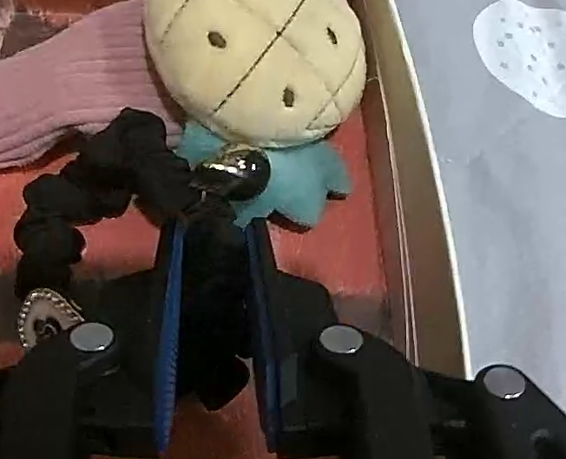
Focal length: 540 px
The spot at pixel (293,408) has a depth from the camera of 75mm.
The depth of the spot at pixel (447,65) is 173mm.
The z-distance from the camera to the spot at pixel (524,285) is 147mm.
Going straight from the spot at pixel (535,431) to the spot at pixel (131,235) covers 104mm.
